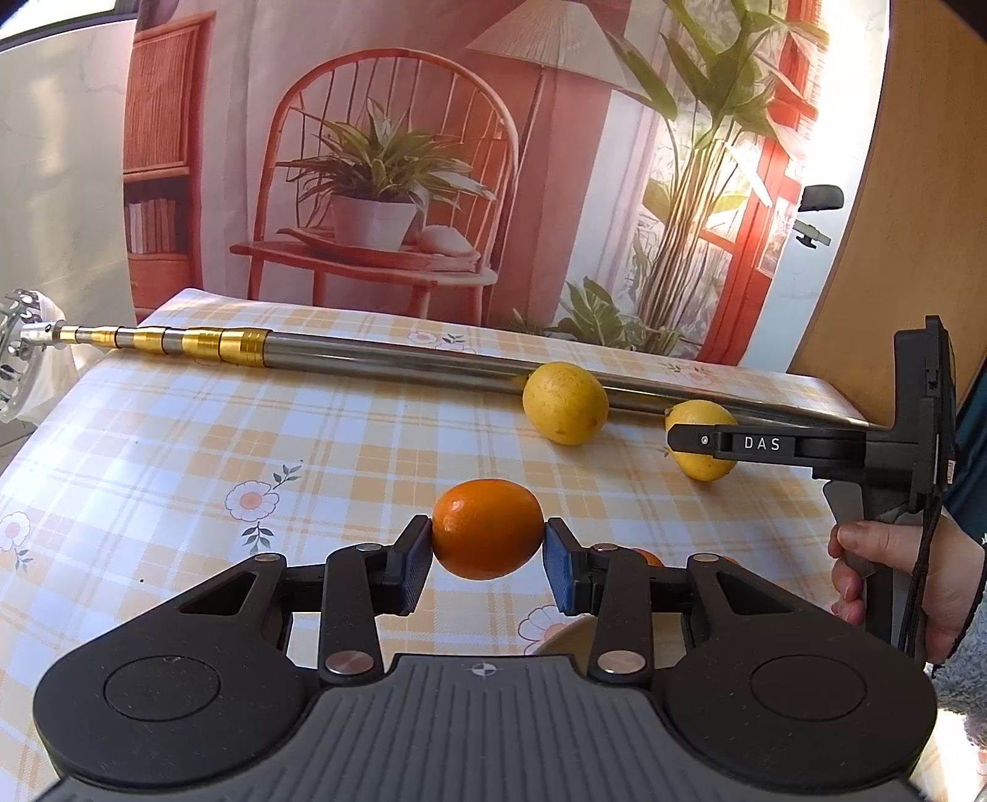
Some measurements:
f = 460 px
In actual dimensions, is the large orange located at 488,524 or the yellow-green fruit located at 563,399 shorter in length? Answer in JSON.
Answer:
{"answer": "large orange"}
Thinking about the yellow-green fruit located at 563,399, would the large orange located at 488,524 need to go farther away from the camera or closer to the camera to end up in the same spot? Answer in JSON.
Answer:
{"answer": "farther"}
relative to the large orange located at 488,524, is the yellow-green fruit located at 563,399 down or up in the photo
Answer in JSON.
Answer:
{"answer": "up"}
